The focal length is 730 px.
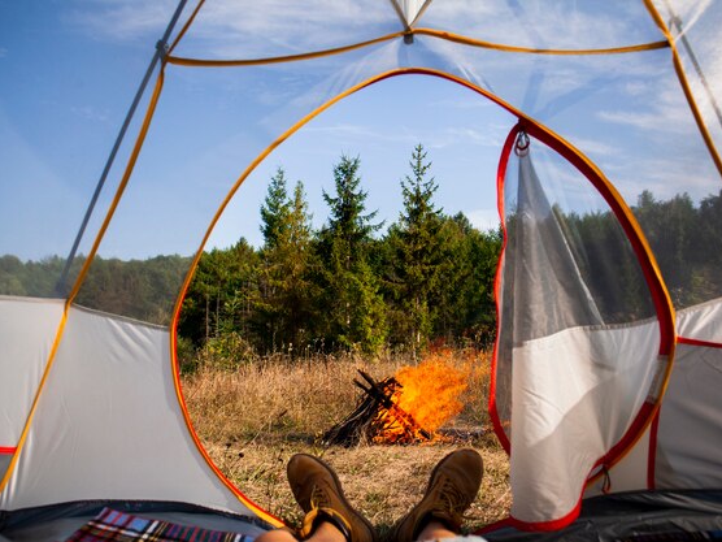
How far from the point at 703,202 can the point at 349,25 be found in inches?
60.7

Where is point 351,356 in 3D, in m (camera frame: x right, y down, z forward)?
(-0.13, 1.13, 9.60)

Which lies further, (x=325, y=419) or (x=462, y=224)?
(x=462, y=224)

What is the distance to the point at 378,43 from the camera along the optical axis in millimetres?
3041

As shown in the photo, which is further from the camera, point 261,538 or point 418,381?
point 418,381

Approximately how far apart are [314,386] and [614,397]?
464cm

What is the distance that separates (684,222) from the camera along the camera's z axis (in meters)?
2.63

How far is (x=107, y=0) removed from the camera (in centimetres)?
284

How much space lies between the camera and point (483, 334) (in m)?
14.4

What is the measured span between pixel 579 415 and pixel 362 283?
10822 millimetres

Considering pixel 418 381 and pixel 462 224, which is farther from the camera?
pixel 462 224

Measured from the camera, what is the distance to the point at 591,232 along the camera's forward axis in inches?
109

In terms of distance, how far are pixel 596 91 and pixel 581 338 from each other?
0.91 m

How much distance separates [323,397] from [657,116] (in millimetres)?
4880

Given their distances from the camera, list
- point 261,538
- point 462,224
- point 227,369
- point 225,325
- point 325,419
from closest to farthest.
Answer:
point 261,538, point 325,419, point 227,369, point 225,325, point 462,224

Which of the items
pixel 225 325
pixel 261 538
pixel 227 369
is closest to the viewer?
pixel 261 538

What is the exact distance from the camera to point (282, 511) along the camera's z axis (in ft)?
11.5

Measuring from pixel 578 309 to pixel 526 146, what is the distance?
656 mm

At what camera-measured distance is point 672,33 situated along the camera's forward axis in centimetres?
249

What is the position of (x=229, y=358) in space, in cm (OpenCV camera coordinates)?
(-185, 122, 1024)

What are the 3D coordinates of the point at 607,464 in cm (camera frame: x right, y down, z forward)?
(94, 74, 278)

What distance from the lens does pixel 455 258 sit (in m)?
15.6

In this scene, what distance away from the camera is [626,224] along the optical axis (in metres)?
2.71
